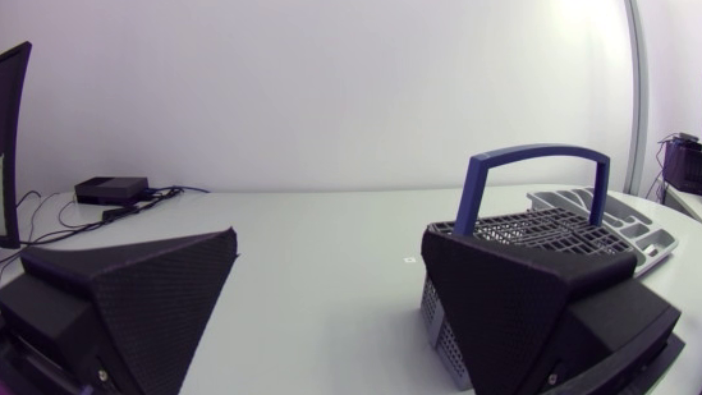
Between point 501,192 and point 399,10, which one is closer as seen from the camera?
point 399,10

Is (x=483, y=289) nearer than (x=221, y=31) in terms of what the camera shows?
Yes

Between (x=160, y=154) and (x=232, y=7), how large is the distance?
486 millimetres

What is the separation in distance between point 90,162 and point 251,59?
70.5 centimetres

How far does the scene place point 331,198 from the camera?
0.754m

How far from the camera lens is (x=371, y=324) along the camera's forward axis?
1.072 ft

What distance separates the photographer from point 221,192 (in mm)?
794

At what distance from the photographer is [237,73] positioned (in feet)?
2.255

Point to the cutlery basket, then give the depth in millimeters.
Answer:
(545, 221), 296 millimeters

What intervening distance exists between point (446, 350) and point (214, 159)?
749 mm

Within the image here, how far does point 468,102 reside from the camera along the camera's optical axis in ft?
2.550

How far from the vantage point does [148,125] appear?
70.1 centimetres

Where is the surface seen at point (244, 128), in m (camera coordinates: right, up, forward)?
(-0.291, 0.186, 0.740)

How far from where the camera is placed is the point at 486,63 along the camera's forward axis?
2.431ft

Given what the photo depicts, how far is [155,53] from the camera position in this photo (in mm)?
631

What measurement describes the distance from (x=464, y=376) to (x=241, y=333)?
0.243m

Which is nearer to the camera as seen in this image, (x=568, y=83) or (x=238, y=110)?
(x=238, y=110)

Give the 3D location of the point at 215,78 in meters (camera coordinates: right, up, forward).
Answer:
(-0.371, 0.321, 0.684)
